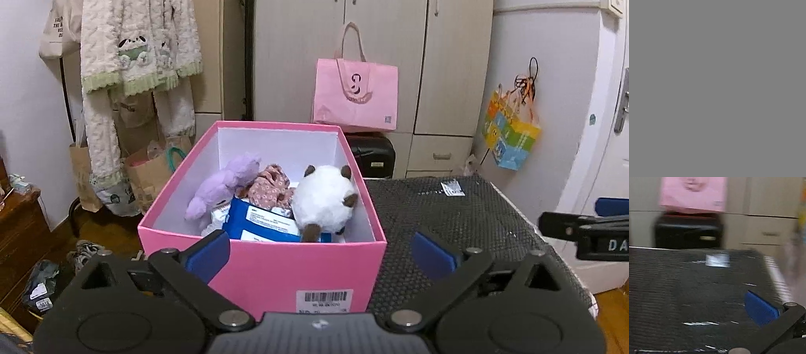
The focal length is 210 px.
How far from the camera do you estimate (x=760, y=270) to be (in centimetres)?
47.4

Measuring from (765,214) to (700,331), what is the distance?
1041 millimetres

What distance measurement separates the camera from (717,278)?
1.436 ft

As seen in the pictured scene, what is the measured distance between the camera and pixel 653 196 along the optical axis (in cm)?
111.3

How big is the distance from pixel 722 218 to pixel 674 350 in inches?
40.02

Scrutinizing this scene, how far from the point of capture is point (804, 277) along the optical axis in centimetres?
114.9

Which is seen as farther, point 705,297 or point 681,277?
point 681,277

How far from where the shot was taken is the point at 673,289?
39.5 centimetres

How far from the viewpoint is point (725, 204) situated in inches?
46.27

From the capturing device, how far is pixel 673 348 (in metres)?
0.29

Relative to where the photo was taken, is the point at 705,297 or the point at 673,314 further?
the point at 705,297

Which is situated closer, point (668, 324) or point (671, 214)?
point (668, 324)

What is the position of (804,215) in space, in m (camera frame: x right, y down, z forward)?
(0.424, -0.226, 0.942)

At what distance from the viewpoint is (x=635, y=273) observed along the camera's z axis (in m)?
0.42

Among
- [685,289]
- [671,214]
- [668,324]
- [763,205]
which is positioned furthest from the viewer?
[763,205]

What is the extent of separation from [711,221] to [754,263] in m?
0.60

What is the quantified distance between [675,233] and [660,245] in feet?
0.33

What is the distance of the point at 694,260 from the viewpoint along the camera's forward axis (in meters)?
0.48

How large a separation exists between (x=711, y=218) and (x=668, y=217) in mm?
220

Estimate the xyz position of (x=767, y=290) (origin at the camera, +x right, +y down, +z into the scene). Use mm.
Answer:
(101, 51, 420)

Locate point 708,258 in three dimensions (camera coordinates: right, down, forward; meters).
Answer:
(-0.021, -0.016, 0.488)

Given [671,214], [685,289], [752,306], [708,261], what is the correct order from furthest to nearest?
[671,214] > [708,261] > [685,289] > [752,306]

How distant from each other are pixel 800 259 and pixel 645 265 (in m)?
1.03
